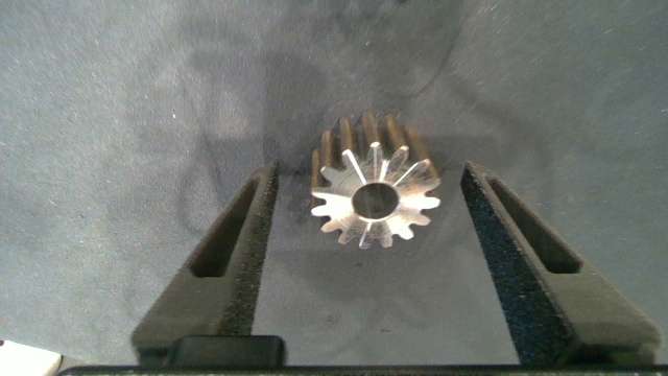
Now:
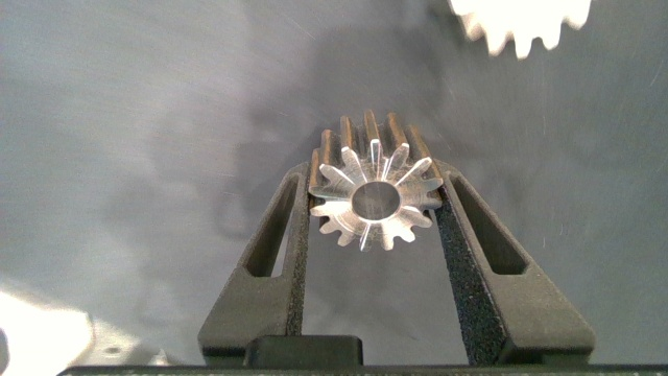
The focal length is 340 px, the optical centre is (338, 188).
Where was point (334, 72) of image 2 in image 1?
[202, 33]
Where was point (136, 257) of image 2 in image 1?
[45, 281]
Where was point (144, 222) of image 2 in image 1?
[38, 244]
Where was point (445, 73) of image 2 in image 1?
[355, 15]
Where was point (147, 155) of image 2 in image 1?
[4, 168]
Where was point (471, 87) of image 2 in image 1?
[395, 30]
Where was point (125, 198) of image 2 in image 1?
[2, 221]
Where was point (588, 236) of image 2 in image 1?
[575, 204]
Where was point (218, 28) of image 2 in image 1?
out of view
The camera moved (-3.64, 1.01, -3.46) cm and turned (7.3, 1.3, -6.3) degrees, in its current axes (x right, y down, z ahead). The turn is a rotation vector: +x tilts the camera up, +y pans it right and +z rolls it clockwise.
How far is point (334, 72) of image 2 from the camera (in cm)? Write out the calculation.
Match in image 1: (202, 33)
Lens distortion: small
With the camera's turn undone = (202, 33) rotated by (-7.3, -1.3, 6.3) degrees = (215, 68)
Parallax in x = 215 - 334 = -119 px
Pixels from centre = 215 - 338 = -123 px
Depth = (focal length * move right - pixels from centre * move ahead) / parallax = (340 * (-3.64) - (-123) * (-3.46)) / (-119) = (-1237.6 - 425.58) / (-119) = -1663.18 / (-119) = 14.0 cm
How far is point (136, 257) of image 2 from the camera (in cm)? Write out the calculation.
Match in image 1: (45, 281)
Lens distortion: small
With the camera's turn undone = (45, 281) rotated by (-7.3, -1.3, 6.3) degrees = (8, 296)
Parallax in x = 8 - 136 = -128 px
Pixels from centre = 8 - 338 = -330 px
Depth = (focal length * move right - pixels from centre * move ahead) / parallax = (340 * (-3.64) - (-330) * (-3.46)) / (-128) = (-1237.6 - 1141.8) / (-128) = -2379.4 / (-128) = 18.6 cm
